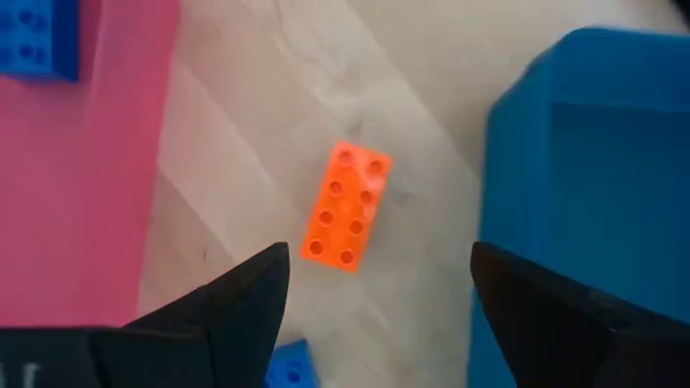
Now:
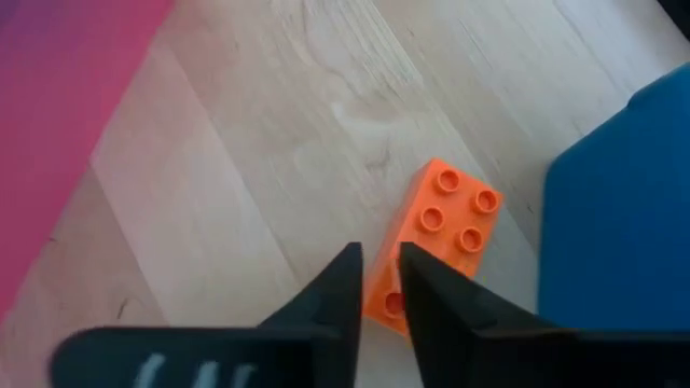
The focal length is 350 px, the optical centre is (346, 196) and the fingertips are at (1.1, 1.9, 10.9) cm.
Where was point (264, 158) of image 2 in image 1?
[271, 139]
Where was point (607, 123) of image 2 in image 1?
[519, 82]
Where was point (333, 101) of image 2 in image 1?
[314, 85]
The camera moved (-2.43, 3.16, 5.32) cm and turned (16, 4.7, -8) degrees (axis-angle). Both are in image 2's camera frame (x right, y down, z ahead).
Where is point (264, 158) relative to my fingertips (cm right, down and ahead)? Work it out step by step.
Match in image 1: (271, 139)
Lens distortion: small
Corrected for the turn = (271, 139) rotated by (-16, -4.7, 8) degrees = (243, 225)
Parallax in y = 225 - 158 = 67 px
Pixels from centre = 225 - 196 = 29 px
Depth = (focal length * move down - pixels from centre * move ahead) / parallax = (350 * 3.16 - 29 * 5.32) / 67 = (1106 - 154.28) / 67 = 951.72 / 67 = 14.2 cm
Right of the camera = (x - centre x) * depth / focal length = (264 - 346) * 14.2 / 350 = -3.3 cm
Down from the camera = (y - centre y) * depth / focal length = (158 - 196) * 14.2 / 350 = -1.5 cm
From the fingertips = (right, down, depth) - fingertips = (-3.3, -1.5, 14.2) - (1.1, 1.9, 10.9) = (-4.4, -3.4, 3.3) cm
Would the fingertips close on that exact spot? no
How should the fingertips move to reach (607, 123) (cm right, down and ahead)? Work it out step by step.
Match in image 1: (519, 82)
Lens distortion: small
Corrected for the turn = (519, 82) rotated by (-16, -4.7, 8) degrees = (485, 206)
Parallax in x = 485 - 607 = -122 px
Pixels from centre = 485 - 346 = 139 px
Depth = (focal length * move right - pixels from centre * move ahead) / parallax = (350 * (-2.43) - 139 * 5.32) / (-122) = (-850.5 - 739.48) / (-122) = -1589.98 / (-122) = 13.0 cm
Right of the camera = (x - centre x) * depth / focal length = (607 - 346) * 13.0 / 350 = 9.7 cm
Down from the camera = (y - centre y) * depth / focal length = (123 - 196) * 13.0 / 350 = -2.7 cm
From the fingertips = (right, down, depth) - fingertips = (9.7, -2.7, 13.0) - (1.1, 1.9, 10.9) = (8.6, -4.6, 2.1) cm
Would the fingertips close on that exact spot? no
